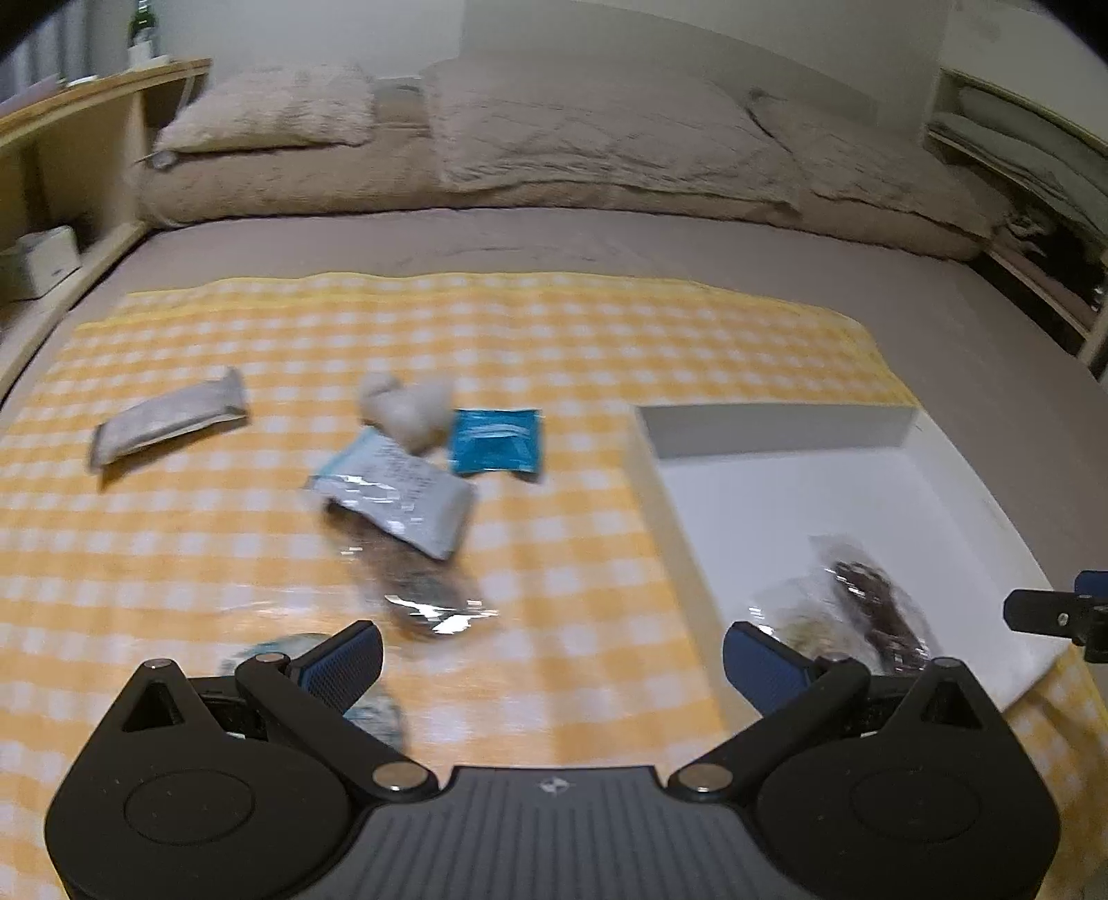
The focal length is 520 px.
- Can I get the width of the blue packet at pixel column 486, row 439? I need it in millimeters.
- Probably around 65 mm.
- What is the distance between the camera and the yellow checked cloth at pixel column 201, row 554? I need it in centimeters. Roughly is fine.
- 27 cm.
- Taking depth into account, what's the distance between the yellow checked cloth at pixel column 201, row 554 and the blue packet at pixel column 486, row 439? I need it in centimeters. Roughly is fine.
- approx 21 cm
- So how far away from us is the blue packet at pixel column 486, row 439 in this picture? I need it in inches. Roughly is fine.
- Depth: 14 in.
